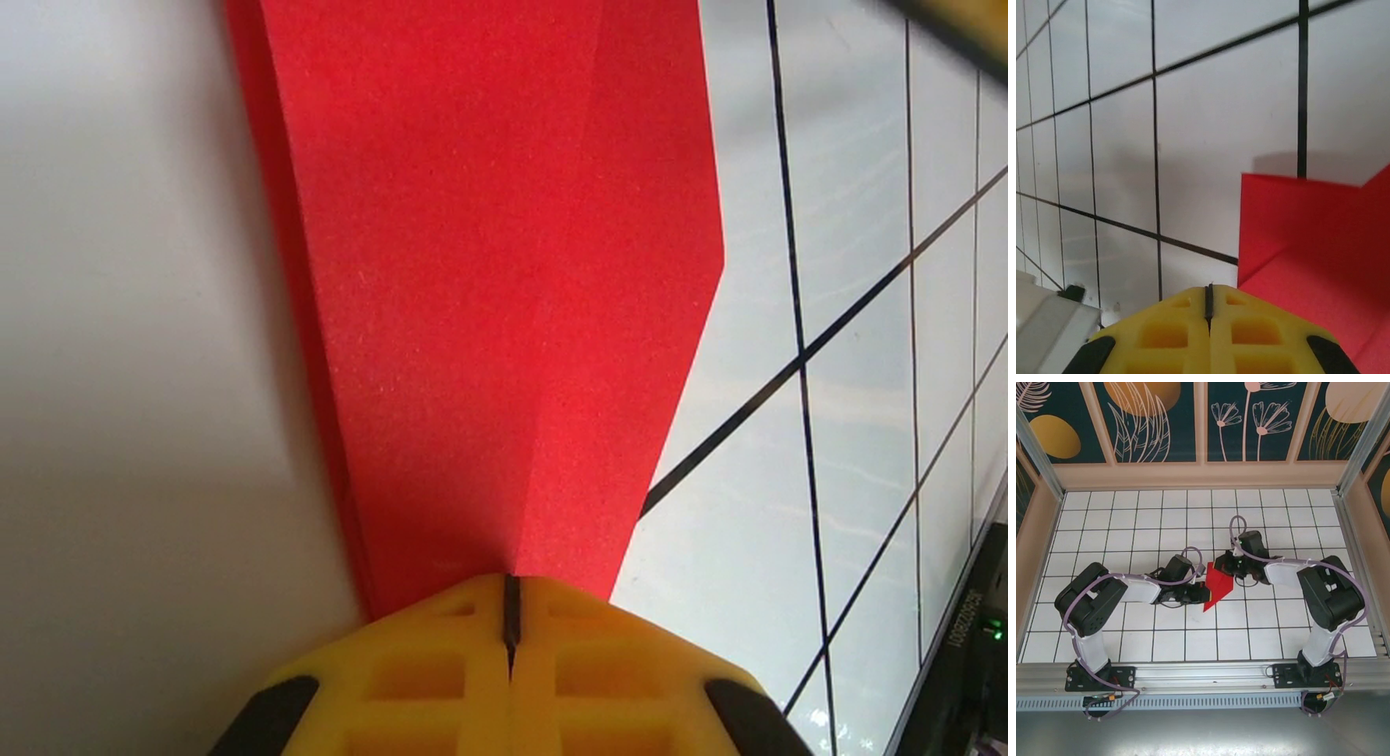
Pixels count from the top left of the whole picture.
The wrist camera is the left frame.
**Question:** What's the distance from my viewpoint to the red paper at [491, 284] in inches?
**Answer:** Its depth is about 3.4 in.

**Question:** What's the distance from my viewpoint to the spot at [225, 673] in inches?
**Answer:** Its depth is about 2.8 in.

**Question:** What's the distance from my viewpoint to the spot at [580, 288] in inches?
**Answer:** Its depth is about 4.0 in.

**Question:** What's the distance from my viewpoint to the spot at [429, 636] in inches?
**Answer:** Its depth is about 2.8 in.

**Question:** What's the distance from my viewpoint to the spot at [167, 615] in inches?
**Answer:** Its depth is about 2.6 in.

